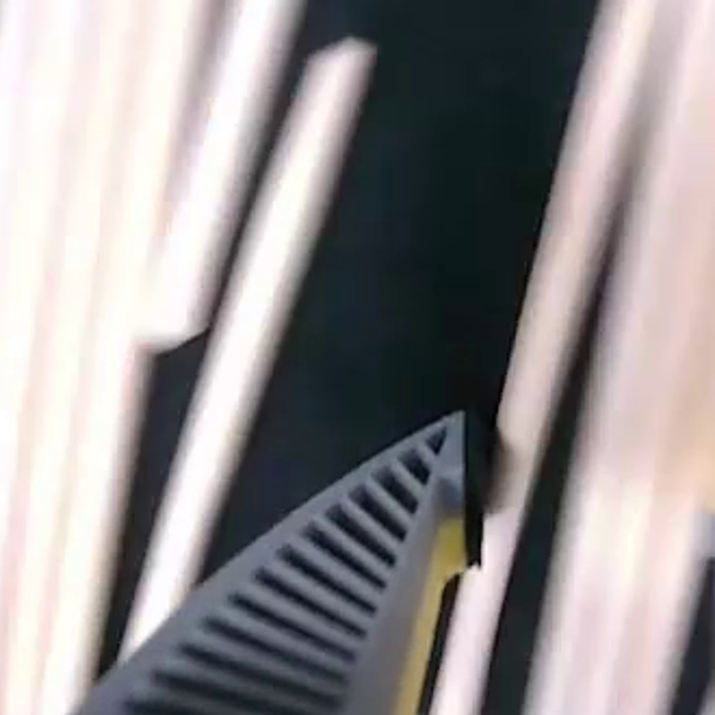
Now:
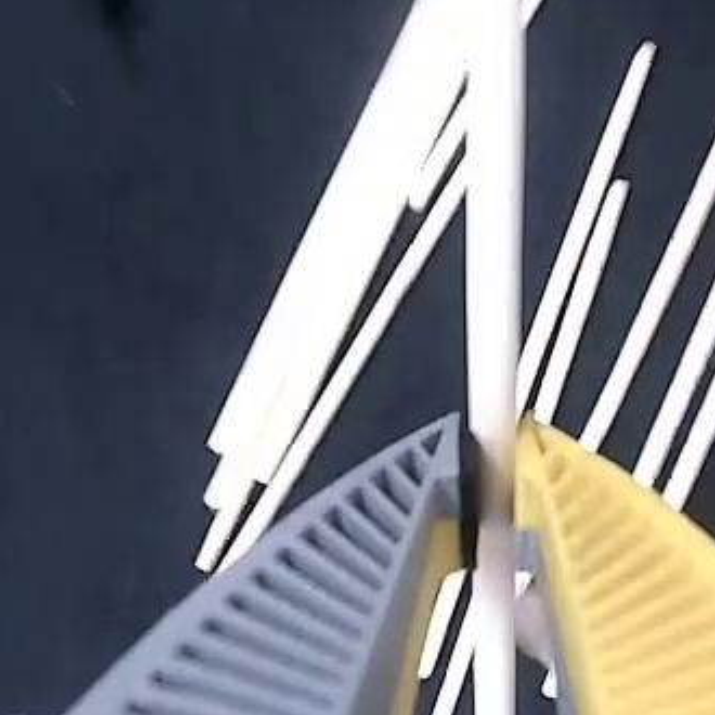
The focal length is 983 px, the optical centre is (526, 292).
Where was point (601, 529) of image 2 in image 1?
moved
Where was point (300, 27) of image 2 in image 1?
out of view
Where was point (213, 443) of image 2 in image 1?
out of view
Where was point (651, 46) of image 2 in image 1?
out of view
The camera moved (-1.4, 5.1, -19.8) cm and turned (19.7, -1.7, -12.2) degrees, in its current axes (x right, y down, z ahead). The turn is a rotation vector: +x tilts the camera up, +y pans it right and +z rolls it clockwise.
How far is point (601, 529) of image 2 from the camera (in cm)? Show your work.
In image 1: it moved, so can't triangulate
Depth ≈ 11.4 cm
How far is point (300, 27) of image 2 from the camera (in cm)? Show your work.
In image 1: out of view, so can't triangulate
Depth ≈ 29.0 cm
